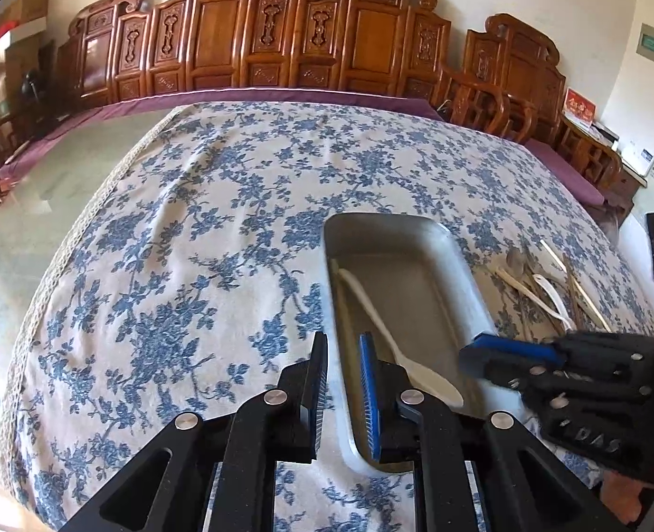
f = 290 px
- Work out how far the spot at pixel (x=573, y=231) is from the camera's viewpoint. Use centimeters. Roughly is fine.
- The range from the camera to the spot at pixel (x=573, y=231) is 41cm.
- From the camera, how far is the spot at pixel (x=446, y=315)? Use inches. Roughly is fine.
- In this image, the depth of the spot at pixel (x=446, y=315) is roughly 10in.
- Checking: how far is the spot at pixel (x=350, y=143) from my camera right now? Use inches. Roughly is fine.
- In camera coordinates, the spot at pixel (x=350, y=143) has a depth of 19in.
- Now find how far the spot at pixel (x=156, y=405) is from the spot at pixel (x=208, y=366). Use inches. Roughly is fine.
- Measured in 3D, the distance from the spot at pixel (x=208, y=366) to the spot at pixel (x=156, y=405) is 2in.
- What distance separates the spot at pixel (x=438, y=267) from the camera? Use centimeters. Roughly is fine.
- Measured from the camera, the spot at pixel (x=438, y=267) is 28cm away.
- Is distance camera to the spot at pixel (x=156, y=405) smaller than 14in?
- Yes
